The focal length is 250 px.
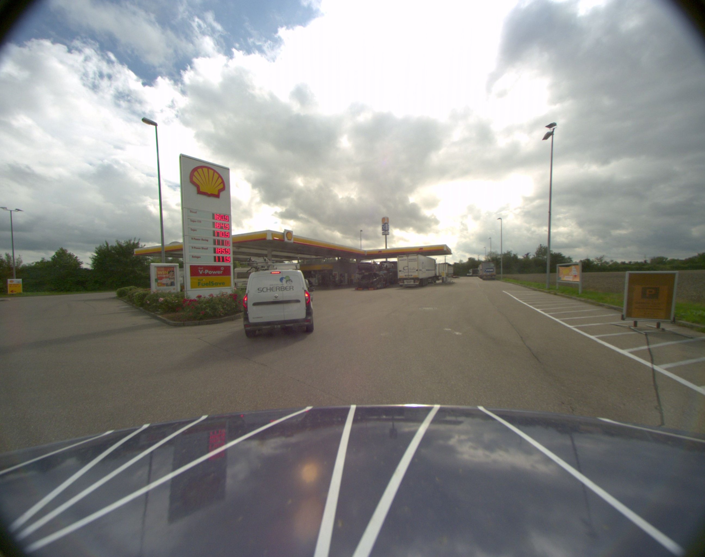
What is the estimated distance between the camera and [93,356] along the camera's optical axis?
19.0 ft

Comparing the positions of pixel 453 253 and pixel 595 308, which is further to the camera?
pixel 453 253

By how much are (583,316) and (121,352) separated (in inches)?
564

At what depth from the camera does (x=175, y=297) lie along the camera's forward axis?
1326cm

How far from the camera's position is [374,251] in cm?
4045

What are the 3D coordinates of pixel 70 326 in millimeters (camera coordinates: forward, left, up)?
(10083, 11523, -1849)

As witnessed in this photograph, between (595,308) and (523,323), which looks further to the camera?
(595,308)

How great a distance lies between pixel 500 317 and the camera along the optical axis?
897cm

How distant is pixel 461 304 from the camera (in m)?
12.8

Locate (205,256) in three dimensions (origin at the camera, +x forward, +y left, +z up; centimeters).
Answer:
(1140, 683, 116)

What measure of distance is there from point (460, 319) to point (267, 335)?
6.46m

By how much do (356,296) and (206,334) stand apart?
1285cm

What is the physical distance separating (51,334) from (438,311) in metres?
14.3

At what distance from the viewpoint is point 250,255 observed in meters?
37.2

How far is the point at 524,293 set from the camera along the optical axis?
18.6 m

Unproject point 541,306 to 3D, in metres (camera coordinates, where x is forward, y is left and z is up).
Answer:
(11.64, -8.83, -1.18)

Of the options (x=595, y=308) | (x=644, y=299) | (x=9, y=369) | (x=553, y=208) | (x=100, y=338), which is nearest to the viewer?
(x=9, y=369)

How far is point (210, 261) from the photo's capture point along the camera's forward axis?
11.5 m

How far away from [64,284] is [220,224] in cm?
5019

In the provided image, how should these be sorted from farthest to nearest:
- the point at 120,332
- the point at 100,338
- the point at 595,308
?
the point at 595,308
the point at 120,332
the point at 100,338

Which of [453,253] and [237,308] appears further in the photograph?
[453,253]

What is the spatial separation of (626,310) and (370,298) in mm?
12736

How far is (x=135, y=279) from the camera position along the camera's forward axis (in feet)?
155
